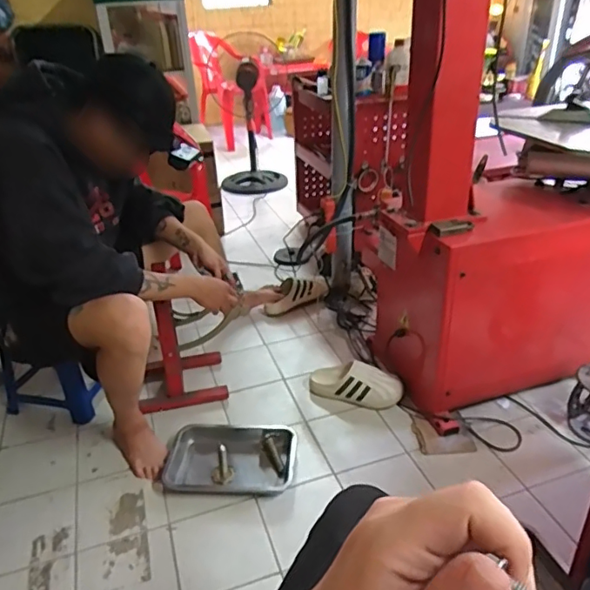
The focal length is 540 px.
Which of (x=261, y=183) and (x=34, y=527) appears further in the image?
(x=261, y=183)

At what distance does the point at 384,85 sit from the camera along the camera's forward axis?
1758mm

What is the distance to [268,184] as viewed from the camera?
288.6cm

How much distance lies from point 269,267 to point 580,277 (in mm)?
1156

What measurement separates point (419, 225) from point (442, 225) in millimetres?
54

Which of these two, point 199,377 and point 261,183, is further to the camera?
point 261,183

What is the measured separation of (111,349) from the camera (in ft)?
3.621

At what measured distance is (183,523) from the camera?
3.871ft

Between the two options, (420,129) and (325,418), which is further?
(325,418)

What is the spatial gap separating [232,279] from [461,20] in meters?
0.799

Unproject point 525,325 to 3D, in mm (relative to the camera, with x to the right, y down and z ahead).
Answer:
(675, 91, 1578)

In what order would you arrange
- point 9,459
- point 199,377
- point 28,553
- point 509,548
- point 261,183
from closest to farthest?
point 509,548 → point 28,553 → point 9,459 → point 199,377 → point 261,183

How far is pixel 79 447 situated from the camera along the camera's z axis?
1.363m

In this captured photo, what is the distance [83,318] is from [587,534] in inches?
39.17

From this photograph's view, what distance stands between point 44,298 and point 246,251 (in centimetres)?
128.0

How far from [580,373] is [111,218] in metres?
1.219

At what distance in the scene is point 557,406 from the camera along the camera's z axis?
1432 millimetres

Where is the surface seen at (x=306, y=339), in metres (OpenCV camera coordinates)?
(0.038, 0.146, 1.757)

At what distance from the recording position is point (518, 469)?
1.271 metres

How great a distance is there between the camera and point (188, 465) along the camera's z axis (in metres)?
1.316

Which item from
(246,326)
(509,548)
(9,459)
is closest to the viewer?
(509,548)

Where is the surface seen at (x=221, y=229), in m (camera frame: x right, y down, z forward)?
(-0.336, -0.300, 2.461)

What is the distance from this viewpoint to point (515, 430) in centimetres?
137.4
